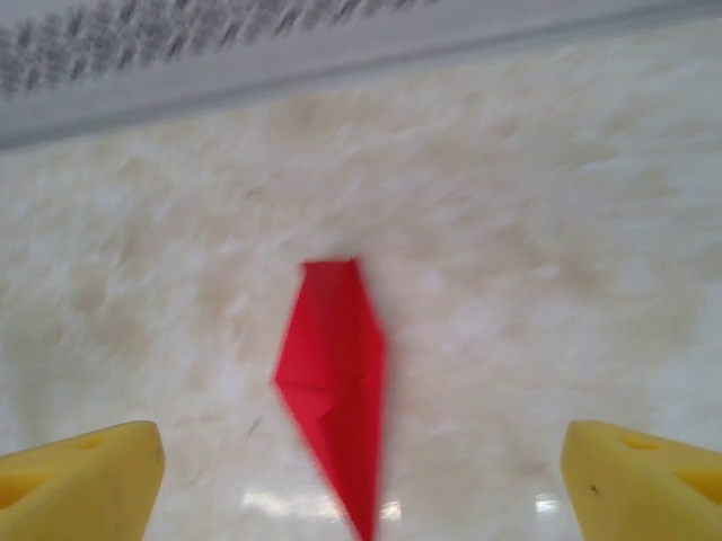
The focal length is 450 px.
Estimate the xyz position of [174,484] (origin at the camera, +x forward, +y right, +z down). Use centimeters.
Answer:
(30.9, -13.2, 14.7)

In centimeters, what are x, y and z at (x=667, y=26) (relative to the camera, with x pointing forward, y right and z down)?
(37.6, 26.2, -21.3)

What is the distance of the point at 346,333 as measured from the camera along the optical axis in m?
0.30

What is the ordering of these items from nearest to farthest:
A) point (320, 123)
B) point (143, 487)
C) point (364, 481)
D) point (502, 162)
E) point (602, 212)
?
point (143, 487) < point (364, 481) < point (602, 212) < point (502, 162) < point (320, 123)

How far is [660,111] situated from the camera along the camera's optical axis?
0.34m

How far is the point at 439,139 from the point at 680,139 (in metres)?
0.18

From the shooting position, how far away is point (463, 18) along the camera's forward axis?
0.40 meters

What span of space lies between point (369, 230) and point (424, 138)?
0.323 ft

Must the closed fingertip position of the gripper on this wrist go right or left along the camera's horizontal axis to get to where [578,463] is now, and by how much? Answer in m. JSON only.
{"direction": "right", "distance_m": 0.043}

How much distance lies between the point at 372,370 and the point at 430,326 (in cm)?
5.2

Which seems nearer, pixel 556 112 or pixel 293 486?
pixel 293 486

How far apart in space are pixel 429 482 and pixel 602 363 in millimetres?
134

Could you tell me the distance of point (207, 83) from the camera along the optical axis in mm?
454

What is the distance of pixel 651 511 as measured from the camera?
0.07 meters

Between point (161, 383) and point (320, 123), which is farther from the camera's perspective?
point (320, 123)

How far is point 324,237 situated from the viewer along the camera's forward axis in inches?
14.27

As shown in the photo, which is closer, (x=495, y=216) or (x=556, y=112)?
(x=495, y=216)

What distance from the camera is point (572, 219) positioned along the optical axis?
325 millimetres

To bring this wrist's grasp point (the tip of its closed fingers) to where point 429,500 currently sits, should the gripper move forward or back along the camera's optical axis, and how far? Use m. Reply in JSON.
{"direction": "forward", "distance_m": 0.179}

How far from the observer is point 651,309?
0.29 metres

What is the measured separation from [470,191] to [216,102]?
0.28 metres

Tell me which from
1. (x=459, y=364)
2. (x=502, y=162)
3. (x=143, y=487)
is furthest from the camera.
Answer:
(x=502, y=162)

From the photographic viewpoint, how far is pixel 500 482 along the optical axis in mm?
268

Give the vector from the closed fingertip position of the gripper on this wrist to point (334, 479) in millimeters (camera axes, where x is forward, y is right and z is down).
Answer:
(174, -17, 89)

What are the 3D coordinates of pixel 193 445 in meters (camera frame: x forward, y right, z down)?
(0.317, -0.121, 0.123)

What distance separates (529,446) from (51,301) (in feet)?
1.35

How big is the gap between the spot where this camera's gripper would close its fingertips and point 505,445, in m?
0.21
